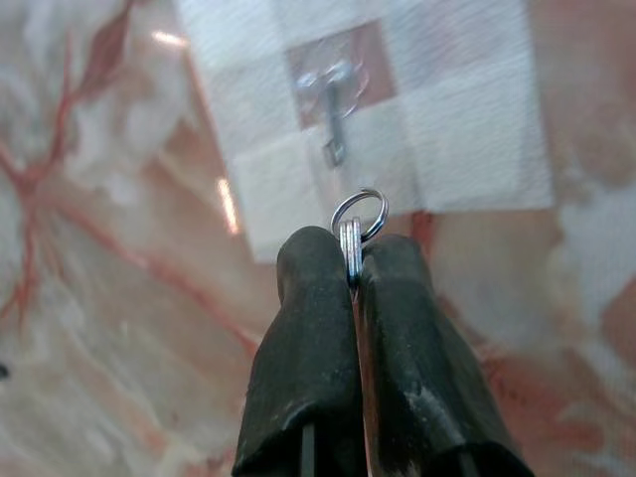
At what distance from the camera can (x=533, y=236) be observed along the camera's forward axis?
0.116 m

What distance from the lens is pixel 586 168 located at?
0.347 ft

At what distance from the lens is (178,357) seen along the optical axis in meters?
0.203

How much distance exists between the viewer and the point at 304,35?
12.2cm

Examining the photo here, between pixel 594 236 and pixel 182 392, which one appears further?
pixel 182 392

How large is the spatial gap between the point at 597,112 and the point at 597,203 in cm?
2.4

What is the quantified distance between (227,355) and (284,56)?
132mm

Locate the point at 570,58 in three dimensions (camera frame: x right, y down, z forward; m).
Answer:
(0.062, -0.045, 0.099)

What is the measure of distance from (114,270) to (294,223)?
4.27 inches

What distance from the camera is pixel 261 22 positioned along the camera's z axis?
0.411 feet

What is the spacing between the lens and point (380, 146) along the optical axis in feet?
0.407

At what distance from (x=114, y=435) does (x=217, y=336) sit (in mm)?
141

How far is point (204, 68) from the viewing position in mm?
139

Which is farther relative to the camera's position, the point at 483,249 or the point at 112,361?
the point at 112,361

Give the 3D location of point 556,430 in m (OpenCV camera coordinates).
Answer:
(0.081, 0.066, 0.136)

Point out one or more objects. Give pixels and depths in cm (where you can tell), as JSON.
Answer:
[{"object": "metal hook", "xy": [332, 91], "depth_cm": 12.4}, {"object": "key ring", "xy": [358, 214]}]

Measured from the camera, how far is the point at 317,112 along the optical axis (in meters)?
0.128

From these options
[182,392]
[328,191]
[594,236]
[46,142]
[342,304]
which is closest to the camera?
[342,304]
